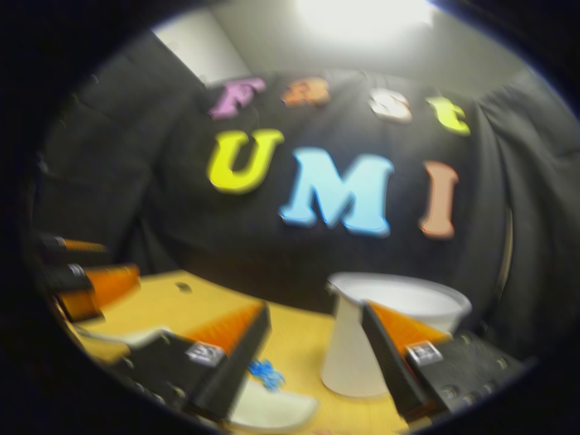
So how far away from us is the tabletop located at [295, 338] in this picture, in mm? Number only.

380

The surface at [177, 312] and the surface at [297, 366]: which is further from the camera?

surface at [177, 312]

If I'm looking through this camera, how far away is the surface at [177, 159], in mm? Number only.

730

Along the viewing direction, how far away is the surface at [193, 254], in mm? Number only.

667

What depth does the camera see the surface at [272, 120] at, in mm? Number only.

597

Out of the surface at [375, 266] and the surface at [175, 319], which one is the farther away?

surface at [375, 266]

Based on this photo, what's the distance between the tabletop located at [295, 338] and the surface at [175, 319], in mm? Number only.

287

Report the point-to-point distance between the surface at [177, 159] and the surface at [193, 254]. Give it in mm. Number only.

458

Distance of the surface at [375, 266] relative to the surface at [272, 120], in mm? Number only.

602

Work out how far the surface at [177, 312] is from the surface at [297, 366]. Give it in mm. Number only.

311

